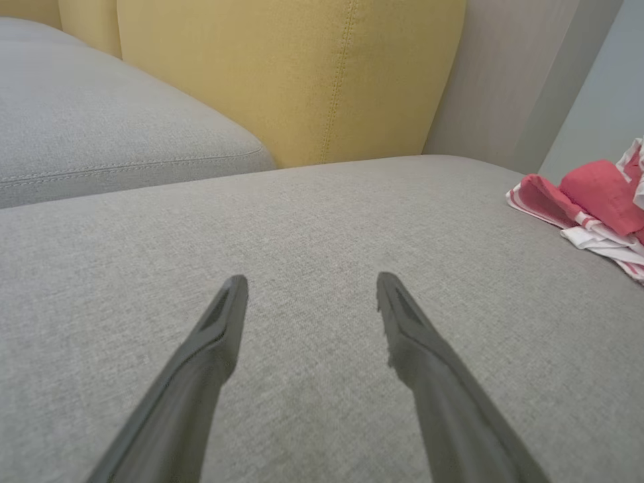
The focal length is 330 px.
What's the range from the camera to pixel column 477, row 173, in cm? around 44 centimeters
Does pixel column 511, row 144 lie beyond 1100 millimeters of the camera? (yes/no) no
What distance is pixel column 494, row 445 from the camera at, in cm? around 5 centimeters
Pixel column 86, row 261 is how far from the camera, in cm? around 16 centimeters
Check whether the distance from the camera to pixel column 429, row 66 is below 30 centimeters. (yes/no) no
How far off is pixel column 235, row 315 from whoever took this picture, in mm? around 85 millimeters
